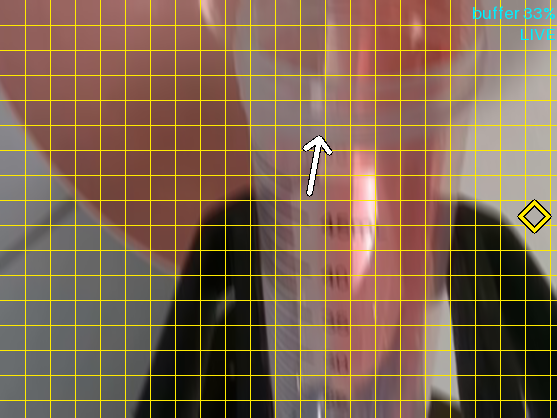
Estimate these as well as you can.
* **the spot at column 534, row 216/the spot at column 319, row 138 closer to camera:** The spot at column 319, row 138
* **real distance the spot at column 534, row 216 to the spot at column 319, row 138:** 204 mm
